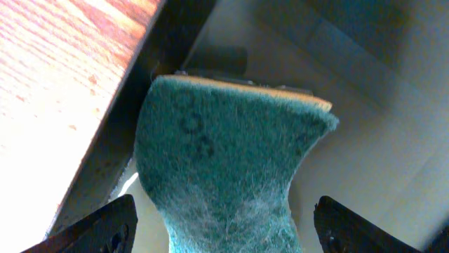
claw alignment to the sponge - right by 0.2 cm; up by 3.5 cm
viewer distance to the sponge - 8.0 cm
